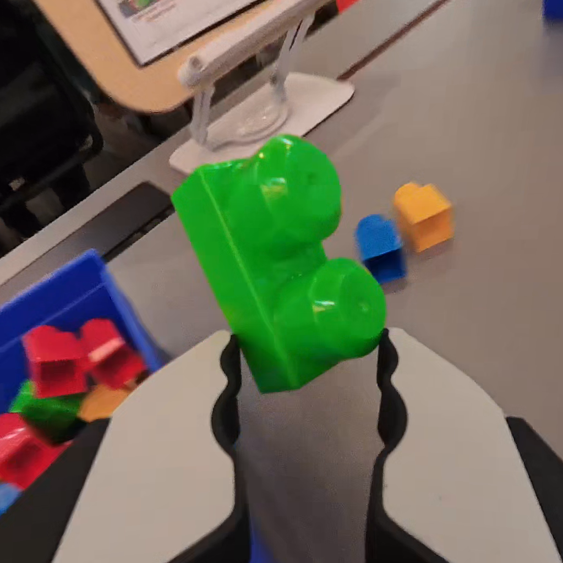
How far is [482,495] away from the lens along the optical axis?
0.067m

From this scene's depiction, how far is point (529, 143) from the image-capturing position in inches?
16.84

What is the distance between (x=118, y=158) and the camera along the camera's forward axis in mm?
2671

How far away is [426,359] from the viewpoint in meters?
0.106

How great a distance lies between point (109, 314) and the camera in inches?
14.86

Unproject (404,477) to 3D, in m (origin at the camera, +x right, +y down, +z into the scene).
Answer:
(0.022, 0.035, 0.072)

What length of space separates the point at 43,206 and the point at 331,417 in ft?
7.948

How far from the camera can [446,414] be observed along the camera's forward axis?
0.087m

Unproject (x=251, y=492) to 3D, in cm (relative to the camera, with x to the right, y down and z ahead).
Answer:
(-2.0, 14.4, 27.6)

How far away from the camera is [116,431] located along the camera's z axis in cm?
8.6

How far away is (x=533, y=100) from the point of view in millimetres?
472

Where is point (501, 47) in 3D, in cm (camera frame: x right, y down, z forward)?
(26.1, -26.2, 56.7)

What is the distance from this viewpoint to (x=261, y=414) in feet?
1.047
